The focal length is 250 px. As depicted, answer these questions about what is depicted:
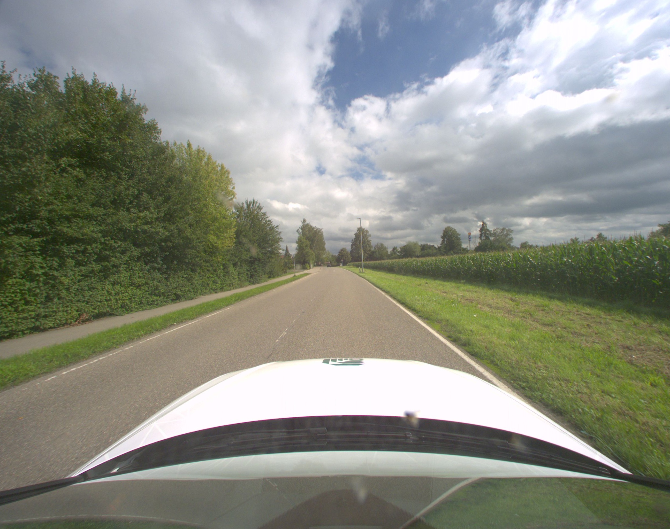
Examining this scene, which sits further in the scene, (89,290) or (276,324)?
(89,290)

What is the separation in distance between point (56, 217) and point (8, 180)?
4.47 feet

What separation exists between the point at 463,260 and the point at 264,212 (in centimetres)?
2282

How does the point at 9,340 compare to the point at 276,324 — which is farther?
the point at 9,340

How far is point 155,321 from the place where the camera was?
6.80 m

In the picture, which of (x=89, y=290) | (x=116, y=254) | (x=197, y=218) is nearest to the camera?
(x=89, y=290)

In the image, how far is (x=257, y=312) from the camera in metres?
8.01

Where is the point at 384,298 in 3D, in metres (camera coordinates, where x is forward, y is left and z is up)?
(10.14, -1.81, -1.44)

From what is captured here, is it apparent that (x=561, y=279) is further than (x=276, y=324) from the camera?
Yes

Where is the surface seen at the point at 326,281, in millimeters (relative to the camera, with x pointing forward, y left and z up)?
(21701, 1168, -1566)

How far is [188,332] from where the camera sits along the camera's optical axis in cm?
605

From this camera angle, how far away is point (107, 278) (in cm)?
1036

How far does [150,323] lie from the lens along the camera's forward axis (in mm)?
6598

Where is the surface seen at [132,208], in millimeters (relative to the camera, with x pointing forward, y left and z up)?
(11833, 9799, 2523)

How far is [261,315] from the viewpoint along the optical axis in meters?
7.53

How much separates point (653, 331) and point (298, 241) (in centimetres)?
6986

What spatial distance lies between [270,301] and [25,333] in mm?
7366

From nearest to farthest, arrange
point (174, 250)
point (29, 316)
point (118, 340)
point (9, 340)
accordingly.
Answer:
point (118, 340), point (9, 340), point (29, 316), point (174, 250)

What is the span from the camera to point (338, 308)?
8239mm

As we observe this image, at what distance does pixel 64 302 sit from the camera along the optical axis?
8693 millimetres

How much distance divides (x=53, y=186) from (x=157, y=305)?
743cm

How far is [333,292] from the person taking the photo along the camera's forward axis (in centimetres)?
1292

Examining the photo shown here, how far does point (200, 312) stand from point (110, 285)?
5.43 meters
